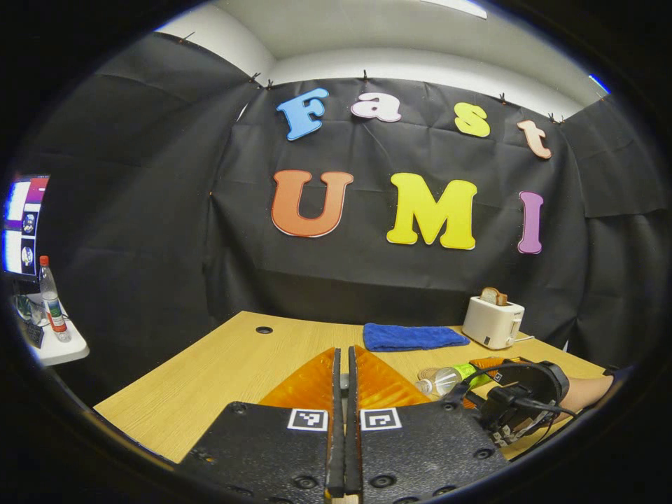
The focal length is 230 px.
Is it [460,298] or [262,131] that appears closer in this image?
[460,298]

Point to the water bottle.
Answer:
(447, 379)

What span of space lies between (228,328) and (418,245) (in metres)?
0.690

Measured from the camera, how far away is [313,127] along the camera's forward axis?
2.865 feet

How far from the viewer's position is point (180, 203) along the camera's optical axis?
68.4 cm

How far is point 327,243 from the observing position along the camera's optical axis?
77.4 centimetres

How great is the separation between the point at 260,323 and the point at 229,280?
28.1 centimetres

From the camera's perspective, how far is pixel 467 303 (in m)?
0.691

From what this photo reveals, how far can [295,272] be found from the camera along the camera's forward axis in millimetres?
773

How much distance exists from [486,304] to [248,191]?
98.2 cm

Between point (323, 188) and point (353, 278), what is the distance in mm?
396

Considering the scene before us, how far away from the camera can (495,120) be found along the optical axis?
0.759m

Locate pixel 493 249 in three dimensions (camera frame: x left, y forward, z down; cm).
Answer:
(-58.4, 68.0, -1.4)

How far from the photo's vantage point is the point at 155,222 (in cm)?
58.8

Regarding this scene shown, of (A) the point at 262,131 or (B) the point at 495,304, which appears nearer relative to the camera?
(B) the point at 495,304

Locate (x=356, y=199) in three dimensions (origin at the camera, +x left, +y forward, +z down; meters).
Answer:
(-0.075, 0.792, -0.216)

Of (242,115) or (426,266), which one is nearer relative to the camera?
(426,266)

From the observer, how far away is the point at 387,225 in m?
0.759
